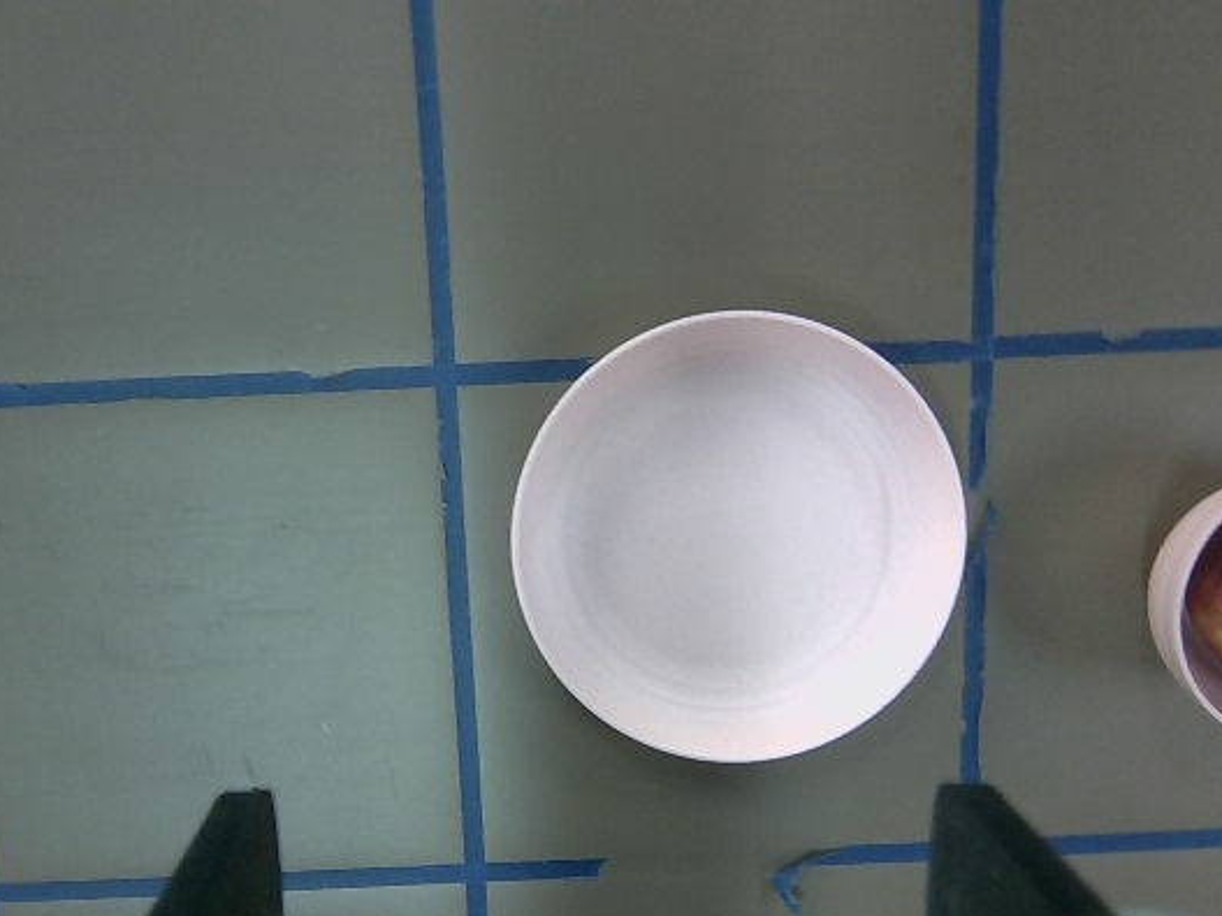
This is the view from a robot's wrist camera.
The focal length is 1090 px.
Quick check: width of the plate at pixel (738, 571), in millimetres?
194 mm
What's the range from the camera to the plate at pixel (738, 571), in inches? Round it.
19 in
